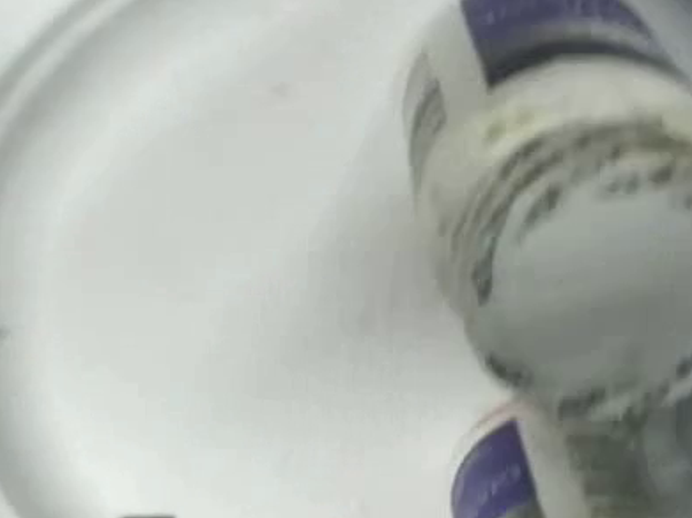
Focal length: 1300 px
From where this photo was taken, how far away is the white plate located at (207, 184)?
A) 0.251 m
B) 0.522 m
A
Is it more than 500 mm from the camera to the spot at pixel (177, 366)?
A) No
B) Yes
A
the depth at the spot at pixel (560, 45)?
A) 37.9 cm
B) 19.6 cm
B
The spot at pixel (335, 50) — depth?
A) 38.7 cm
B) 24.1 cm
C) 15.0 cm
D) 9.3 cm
B
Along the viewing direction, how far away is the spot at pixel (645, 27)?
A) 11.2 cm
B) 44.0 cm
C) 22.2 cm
C
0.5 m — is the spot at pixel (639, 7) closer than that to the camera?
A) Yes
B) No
A
